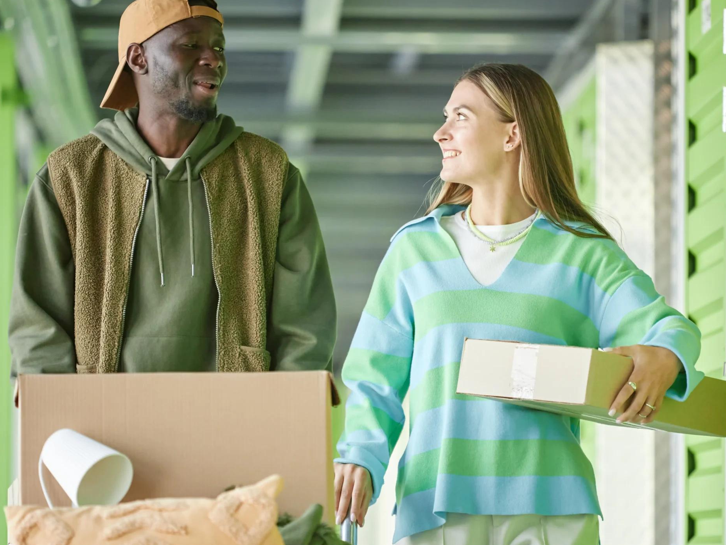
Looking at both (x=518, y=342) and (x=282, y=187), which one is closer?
(x=518, y=342)

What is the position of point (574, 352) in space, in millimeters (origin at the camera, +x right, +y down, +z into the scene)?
(319, 121, 3537)

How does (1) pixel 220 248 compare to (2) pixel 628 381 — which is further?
(1) pixel 220 248

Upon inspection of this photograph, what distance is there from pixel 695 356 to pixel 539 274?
36cm

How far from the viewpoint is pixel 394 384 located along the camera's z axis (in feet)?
13.9

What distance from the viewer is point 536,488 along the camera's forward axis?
3.92 metres

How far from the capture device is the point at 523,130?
431 cm

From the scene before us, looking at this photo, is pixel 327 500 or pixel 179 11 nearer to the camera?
pixel 327 500

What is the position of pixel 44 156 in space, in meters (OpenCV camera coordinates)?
(-1.83, -0.67, 13.57)

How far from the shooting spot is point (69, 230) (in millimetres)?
4446

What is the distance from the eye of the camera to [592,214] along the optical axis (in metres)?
4.62

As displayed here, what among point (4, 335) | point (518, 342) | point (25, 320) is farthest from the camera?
point (4, 335)

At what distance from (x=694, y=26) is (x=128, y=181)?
303cm

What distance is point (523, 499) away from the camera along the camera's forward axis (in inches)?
153

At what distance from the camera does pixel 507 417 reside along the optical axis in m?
3.99

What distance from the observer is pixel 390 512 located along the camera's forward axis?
15403mm

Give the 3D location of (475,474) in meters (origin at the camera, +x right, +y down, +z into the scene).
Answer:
(0.19, 0.34, 3.96)

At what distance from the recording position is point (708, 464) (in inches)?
263

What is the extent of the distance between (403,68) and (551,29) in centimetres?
158

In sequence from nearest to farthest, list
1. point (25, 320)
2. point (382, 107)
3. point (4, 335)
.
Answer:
point (25, 320)
point (4, 335)
point (382, 107)

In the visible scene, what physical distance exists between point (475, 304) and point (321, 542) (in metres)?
0.84

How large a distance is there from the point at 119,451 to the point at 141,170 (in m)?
0.87

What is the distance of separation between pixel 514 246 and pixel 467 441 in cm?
41
